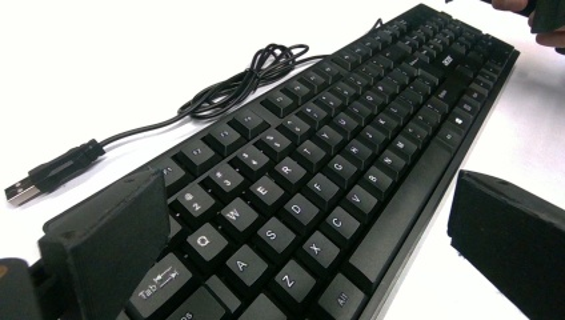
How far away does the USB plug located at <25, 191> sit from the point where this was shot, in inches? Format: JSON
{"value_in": 5.5}
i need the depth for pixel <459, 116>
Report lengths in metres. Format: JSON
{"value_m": 0.215}
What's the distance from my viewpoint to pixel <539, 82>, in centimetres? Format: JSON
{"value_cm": 31.0}
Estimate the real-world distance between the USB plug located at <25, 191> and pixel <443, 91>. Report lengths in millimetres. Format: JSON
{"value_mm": 281}
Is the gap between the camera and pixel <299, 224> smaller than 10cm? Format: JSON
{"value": false}
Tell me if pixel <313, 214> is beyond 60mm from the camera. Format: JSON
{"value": true}
